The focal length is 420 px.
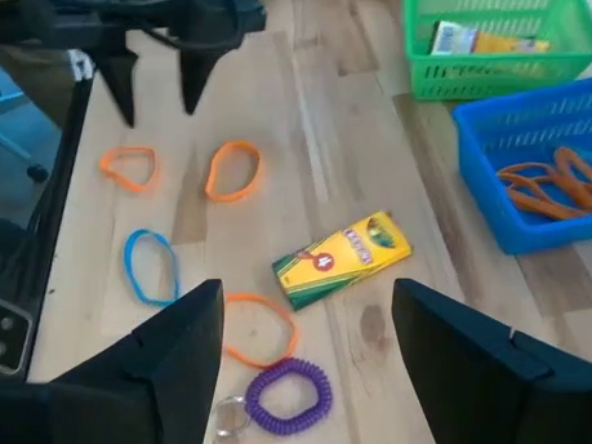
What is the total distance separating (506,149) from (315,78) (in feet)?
0.644

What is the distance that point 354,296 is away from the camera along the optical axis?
0.992 ft

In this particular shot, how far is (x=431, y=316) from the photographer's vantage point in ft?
0.281

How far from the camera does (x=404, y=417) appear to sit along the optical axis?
0.844ft

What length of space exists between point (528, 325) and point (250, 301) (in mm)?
188

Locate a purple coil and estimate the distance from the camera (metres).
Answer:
(289, 390), 0.271 metres

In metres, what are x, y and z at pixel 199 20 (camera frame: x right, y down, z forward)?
(-0.062, -0.129, 0.263)

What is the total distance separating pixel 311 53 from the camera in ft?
1.502

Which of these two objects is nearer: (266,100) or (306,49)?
(266,100)

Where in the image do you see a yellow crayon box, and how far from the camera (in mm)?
(343,258), 305 mm

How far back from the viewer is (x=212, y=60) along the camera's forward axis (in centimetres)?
35.0

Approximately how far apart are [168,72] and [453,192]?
0.331m

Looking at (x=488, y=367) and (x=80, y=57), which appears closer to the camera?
(x=488, y=367)

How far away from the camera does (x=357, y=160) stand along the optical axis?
14.55 inches

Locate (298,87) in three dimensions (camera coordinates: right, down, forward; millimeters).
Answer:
(2, -139, 430)

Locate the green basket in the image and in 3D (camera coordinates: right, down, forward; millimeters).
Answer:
[501,49], at (183, -154, 379)

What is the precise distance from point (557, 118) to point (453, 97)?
0.091m

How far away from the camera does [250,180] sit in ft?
1.212

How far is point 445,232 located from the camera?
0.324 meters

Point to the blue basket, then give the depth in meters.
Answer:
(577, 158), 0.337 meters

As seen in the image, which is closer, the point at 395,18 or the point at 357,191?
the point at 357,191
